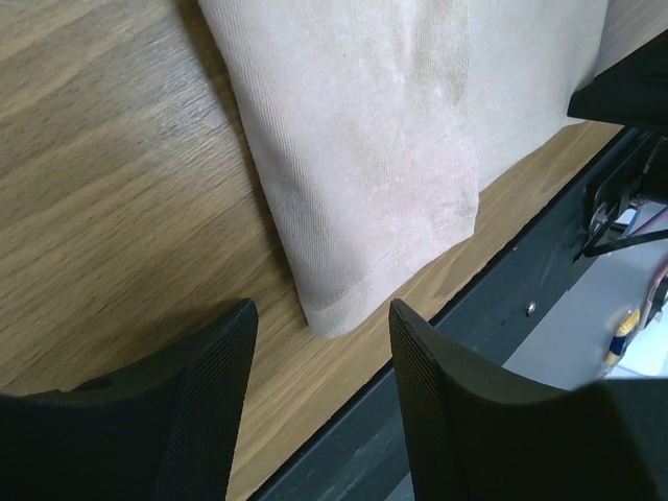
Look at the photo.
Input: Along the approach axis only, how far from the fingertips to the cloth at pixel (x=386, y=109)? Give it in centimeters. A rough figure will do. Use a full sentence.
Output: Projected onto the approach axis, the distance from the fingertips to the cloth at pixel (x=386, y=109) comes to 6cm.
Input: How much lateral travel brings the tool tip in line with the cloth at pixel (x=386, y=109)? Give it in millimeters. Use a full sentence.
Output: The lateral move that lines the hand up with the cloth at pixel (x=386, y=109) is 25mm right.
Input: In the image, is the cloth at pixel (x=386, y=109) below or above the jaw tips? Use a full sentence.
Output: The cloth at pixel (x=386, y=109) appears above the jaw tips in the image.
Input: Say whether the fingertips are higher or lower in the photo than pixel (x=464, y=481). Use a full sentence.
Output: The fingertips are higher in the photo.
